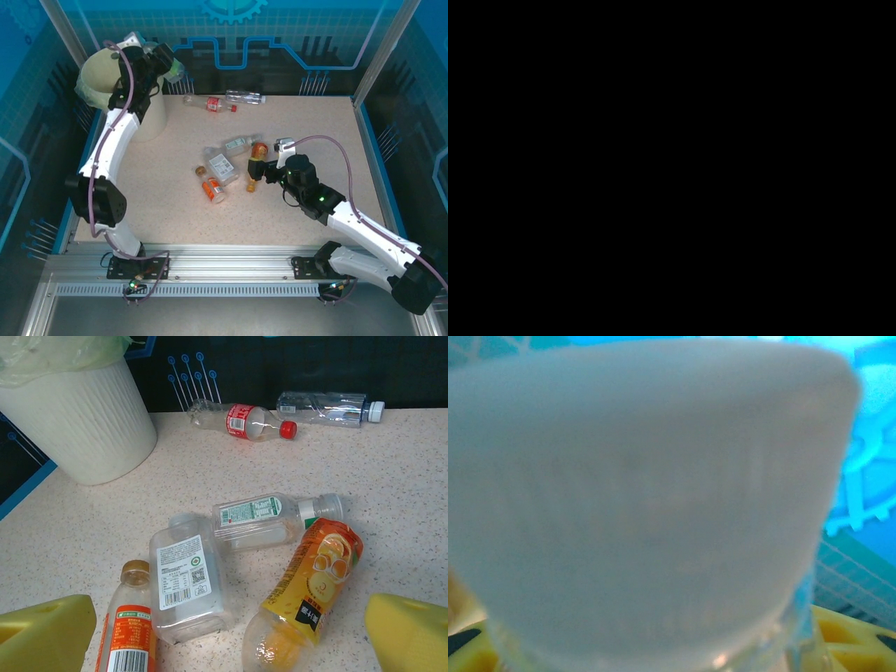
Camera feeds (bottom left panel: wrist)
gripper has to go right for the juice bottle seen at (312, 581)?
yes

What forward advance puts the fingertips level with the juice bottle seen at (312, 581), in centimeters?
14

